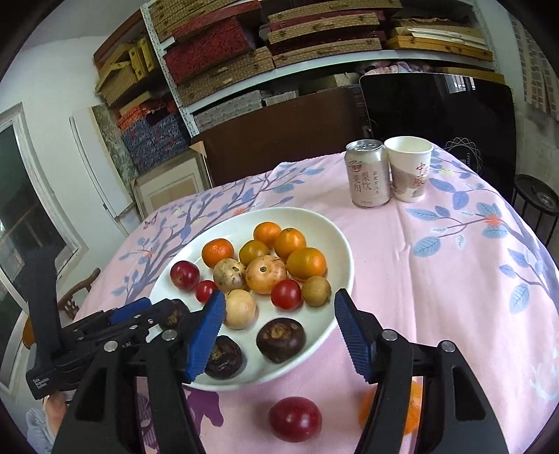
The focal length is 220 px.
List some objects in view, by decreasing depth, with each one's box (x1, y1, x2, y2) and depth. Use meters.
- silver drink can: [344, 139, 391, 207], 0.258 m
- red cherry tomato: [170, 261, 200, 291], 0.256 m
- white plate: [150, 207, 354, 391], 0.252 m
- beige round fruit: [239, 240, 270, 266], 0.251 m
- red cherry tomato: [195, 280, 218, 304], 0.233 m
- white paper cup: [384, 136, 433, 203], 0.226 m
- beige round fruit: [213, 258, 246, 293], 0.224 m
- beige round fruit: [246, 255, 287, 294], 0.218 m
- red cherry tomato: [270, 279, 301, 310], 0.195 m
- beige round fruit: [224, 289, 256, 329], 0.193 m
- beige round fruit: [301, 276, 332, 307], 0.189 m
- dark brown chestnut: [256, 318, 306, 364], 0.159 m
- dark brown chestnut: [205, 335, 243, 379], 0.157 m

